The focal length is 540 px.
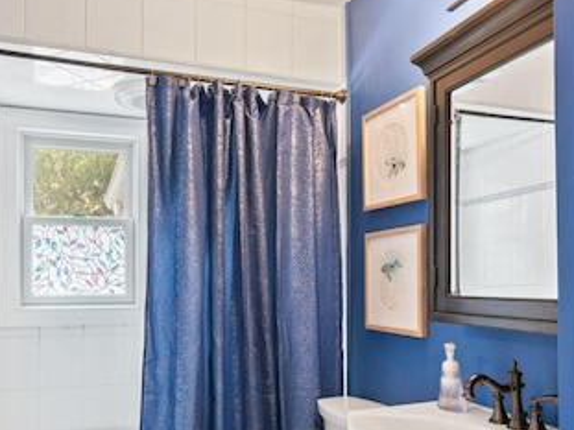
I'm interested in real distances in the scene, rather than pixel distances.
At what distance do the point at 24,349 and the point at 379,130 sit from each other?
2.06 m

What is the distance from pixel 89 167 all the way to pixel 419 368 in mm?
2058

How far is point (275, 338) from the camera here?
211cm

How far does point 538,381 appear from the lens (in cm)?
138

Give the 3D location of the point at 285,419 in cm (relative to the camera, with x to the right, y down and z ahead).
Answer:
(-1, 81, 205)

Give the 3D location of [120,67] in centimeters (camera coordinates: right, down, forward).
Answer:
(-63, -55, 210)

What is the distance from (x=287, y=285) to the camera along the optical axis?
2124mm

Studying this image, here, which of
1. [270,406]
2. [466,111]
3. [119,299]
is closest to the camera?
[466,111]

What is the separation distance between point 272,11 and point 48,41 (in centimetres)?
90

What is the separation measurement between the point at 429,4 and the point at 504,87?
522 millimetres

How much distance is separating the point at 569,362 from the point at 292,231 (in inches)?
54.8

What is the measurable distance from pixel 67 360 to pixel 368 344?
1623mm

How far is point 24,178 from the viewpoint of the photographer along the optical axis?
2.80 m

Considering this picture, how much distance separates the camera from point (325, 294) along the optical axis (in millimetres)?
2205

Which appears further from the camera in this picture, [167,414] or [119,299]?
[119,299]

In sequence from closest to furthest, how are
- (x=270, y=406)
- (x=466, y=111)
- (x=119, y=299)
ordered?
(x=466, y=111) < (x=270, y=406) < (x=119, y=299)

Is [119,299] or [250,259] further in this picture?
[119,299]

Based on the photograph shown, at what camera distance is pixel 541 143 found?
1.44 metres

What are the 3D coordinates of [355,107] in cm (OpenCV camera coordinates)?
(28, -43, 234)

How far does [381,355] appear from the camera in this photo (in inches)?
81.0

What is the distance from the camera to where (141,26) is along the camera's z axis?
215cm

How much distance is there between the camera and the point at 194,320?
6.47 ft
